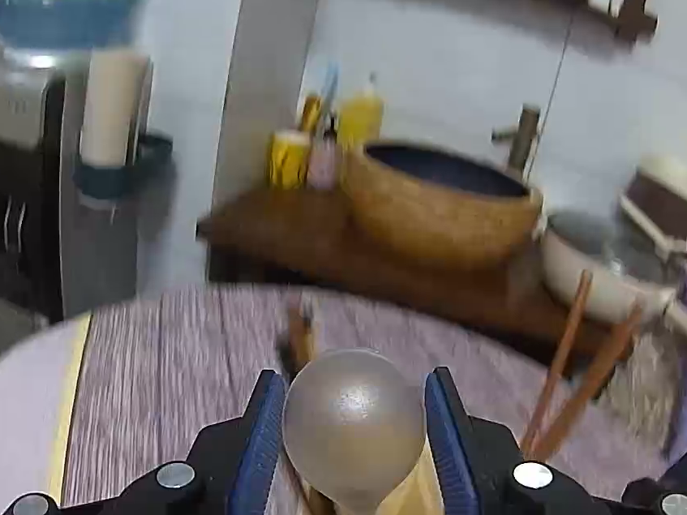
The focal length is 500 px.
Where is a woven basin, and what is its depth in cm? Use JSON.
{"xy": [437, 207], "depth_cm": 77.9}
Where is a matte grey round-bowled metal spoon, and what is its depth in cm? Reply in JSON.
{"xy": [352, 415], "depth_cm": 12.0}
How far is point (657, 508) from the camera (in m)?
0.065
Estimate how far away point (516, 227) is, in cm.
82.8
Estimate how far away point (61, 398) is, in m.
0.405
